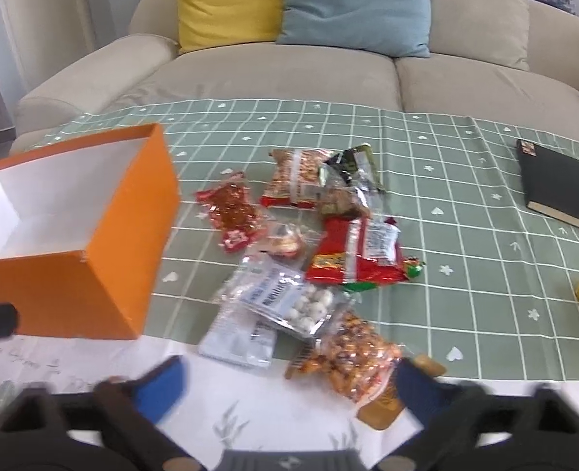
Could you tell me how far apart pixel <81, 228> and pixel <183, 50> really are? Tell me briefly.
Close to 91.8 cm.

What's the camera's distance to pixel <59, 206>? Answer in a sentence.
That's 45.8 cm.

Compared to pixel <447, 243>, how much farther from the lens is pixel <101, 1>? Tell me briefly.
Close to 177.8 cm.

What distance separates pixel <101, 1> from pixel <105, 223>? Tell me briefly.
Roughly 297.2 cm in a straight line.

How far does pixel <183, 50> lie from the point of view of this shot? Tell me briefly.
Depth: 110.4 cm.

camera to pixel <30, 83> distance pls
Answer in a sentence.
It's about 189.2 cm away.

What's the depth to pixel <105, 223>? Tell me briefly.
Close to 26.5 cm.

Let me check the distance from pixel <30, 83> to pixel <447, 243>. Answer in a sentence.
It comes to 269.6 cm.

